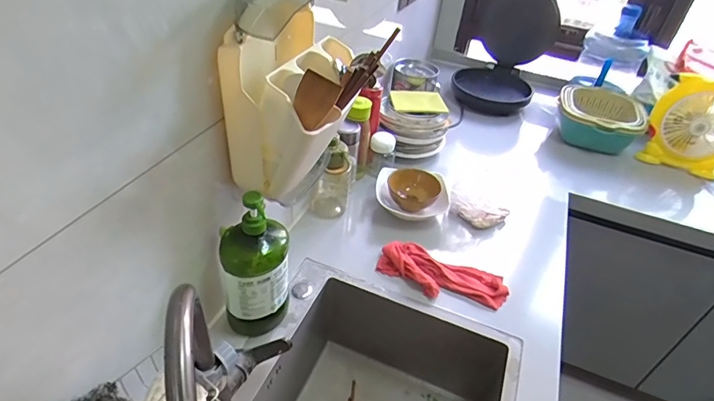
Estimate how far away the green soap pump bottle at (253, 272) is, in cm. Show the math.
Opposite edges: (253, 190), (253, 336)
True size: about 23.5 cm
Size in the image = 336 - 190 = 146 px
Focal length: about 440 px
Depth = focal length * true size / size in the image = 440 * 23.5 / 146 = 70.8 cm
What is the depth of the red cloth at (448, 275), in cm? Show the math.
Opposite edges: (381, 251), (507, 299)
True size: about 27.5 cm
Size in the image = sqrt((507 - 381)^2 + (299 - 251)^2) = 135 px
Depth = focal length * true size / size in the image = 440 * 27.5 / 135 = 89.6 cm
